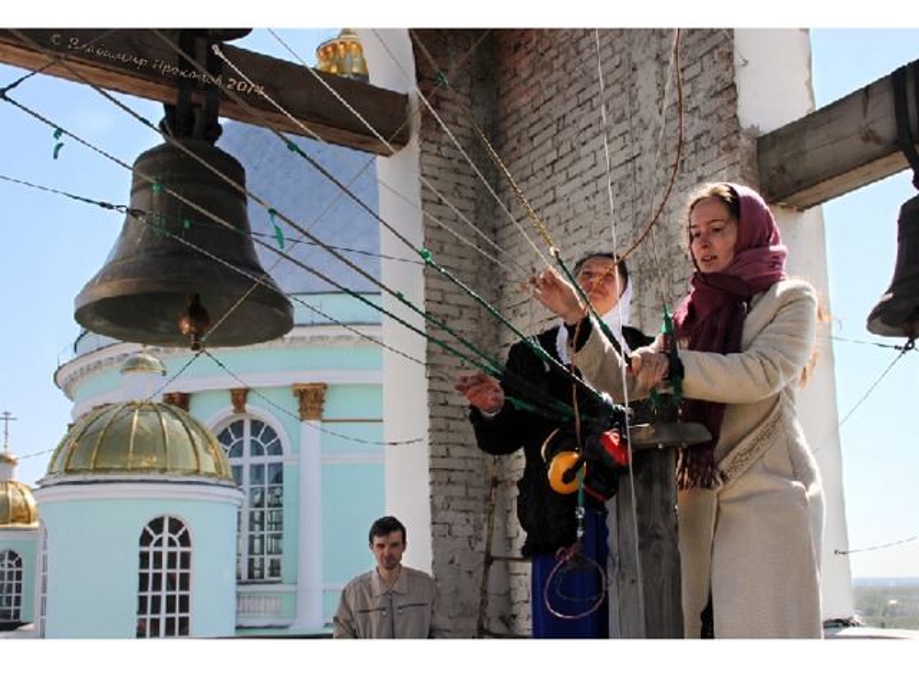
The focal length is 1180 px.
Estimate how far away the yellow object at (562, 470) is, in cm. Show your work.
Opposite edges: (565, 450), (565, 495)
Physical size ≈ 9.5 cm
Apparent size = 495 - 450 = 45 px
Depth = focal length · physical size / apparent size = 1180 · 9.5 / 45 = 249.1 cm
